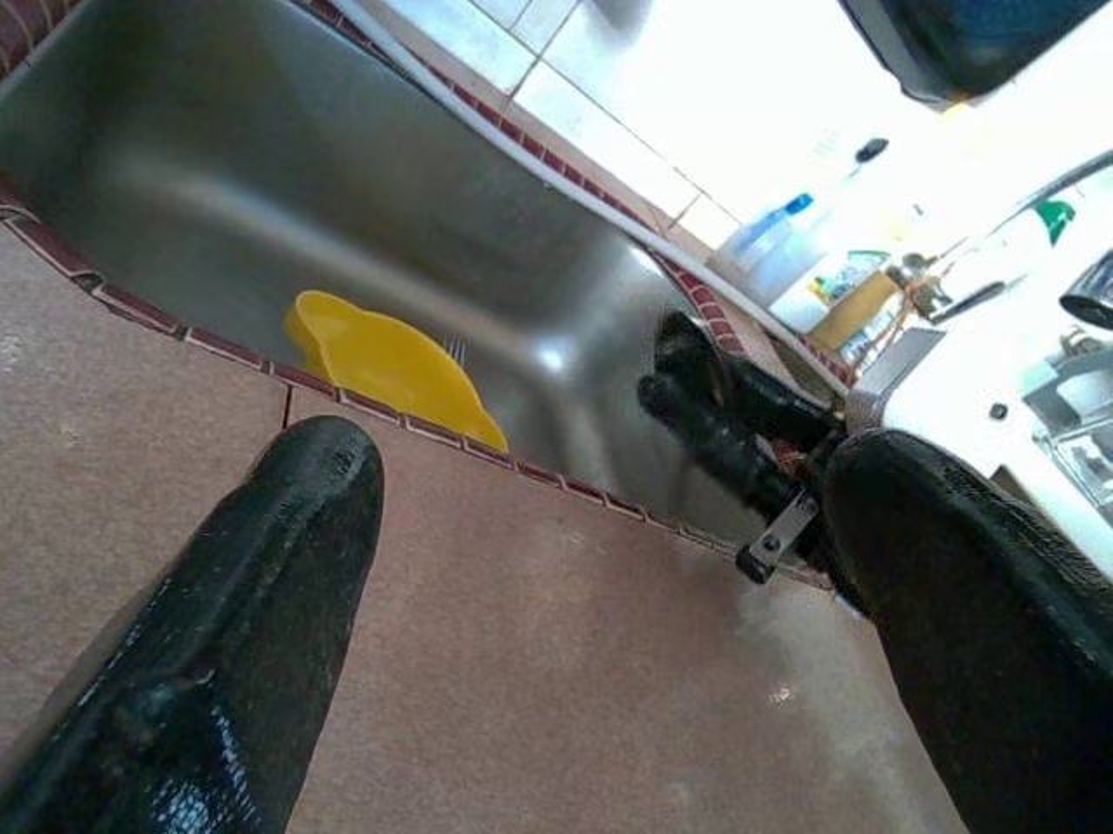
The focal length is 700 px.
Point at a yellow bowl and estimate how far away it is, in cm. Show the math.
Location: (390, 360)
Edge pixels: (285, 323), (481, 400)
Apparent span = √((481 - 285)² + (400 - 323)²) = 211 px
Real span ≈ 12.1 cm
Depth = focal length · real span / apparent span = 700 · 12.1 / 211 = 40.1 cm
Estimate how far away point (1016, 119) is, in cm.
63.9
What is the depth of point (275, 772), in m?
0.065
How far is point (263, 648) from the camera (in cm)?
6.1
